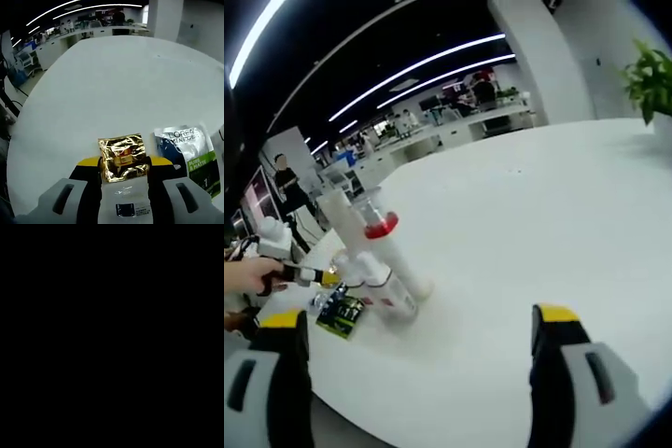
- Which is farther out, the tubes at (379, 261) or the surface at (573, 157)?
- the surface at (573, 157)
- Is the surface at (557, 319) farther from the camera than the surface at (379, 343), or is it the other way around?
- the surface at (379, 343)
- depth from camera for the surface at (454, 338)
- 7.9 inches
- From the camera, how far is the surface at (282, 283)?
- 10.5 inches
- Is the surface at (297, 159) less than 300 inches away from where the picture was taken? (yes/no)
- yes
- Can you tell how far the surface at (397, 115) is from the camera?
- 187.8 inches
